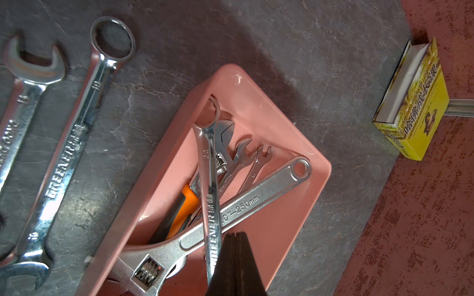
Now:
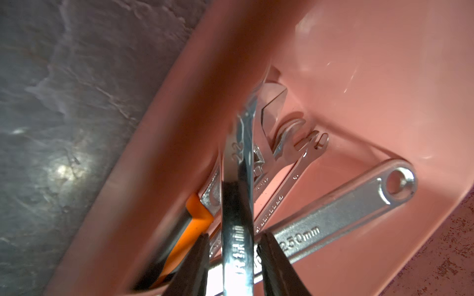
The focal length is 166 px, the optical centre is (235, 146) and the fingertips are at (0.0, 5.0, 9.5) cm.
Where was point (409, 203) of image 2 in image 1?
[309, 180]
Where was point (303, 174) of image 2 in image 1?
[259, 173]
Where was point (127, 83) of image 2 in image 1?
[152, 126]
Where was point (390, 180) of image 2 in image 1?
[297, 167]
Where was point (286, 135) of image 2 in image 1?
[239, 147]
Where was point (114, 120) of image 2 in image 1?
[145, 144]
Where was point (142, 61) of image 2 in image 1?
[159, 115]
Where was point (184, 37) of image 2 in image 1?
[179, 103]
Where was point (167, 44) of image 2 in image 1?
[171, 106]
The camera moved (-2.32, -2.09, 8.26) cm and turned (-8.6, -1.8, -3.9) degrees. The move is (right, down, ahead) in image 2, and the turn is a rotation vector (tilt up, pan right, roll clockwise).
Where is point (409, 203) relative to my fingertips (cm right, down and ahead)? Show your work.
In image 1: (309, 180)
Lens distortion: small
Without the rotation = (309, 180) rotated by (8.6, 1.8, 3.9) degrees = (312, 160)
Parallax in x = 312 - 409 = -97 px
Pixels from centre = 312 - 235 = 77 px
Depth = (focal length * move right - pixels from centre * move ahead) / parallax = (166 * (-2.32) - 77 * 8.26) / (-97) = (-385.12 - 636.02) / (-97) = -1021.14 / (-97) = 10.5 cm
Right of the camera ≈ 11.1 cm
Down from the camera ≈ 3.4 cm
Offset = (right, down, depth) - fingertips = (11.1, 3.4, 10.5) - (0.0, 5.0, 9.5) = (11.1, -1.6, 1.0) cm
Would closing now pinch that exact spot? no
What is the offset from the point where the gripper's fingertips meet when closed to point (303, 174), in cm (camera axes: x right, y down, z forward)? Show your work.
In image 1: (259, 173)
Lens distortion: small
Without the rotation = (259, 173) rotated by (8.6, 1.8, 3.9) degrees = (263, 150)
Parallax in x = 263 - 303 = -40 px
Pixels from centre = 263 - 235 = 28 px
Depth = (focal length * move right - pixels from centre * move ahead) / parallax = (166 * (-2.32) - 28 * 8.26) / (-40) = (-385.12 - 231.28) / (-40) = -616.4 / (-40) = 15.4 cm
Right of the camera ≈ 6.3 cm
Down from the camera ≈ 2.4 cm
Offset = (right, down, depth) - fingertips = (6.3, 2.4, 15.4) - (0.0, 5.0, 9.5) = (6.3, -2.6, 5.9) cm
Would closing now pinch that exact spot? no
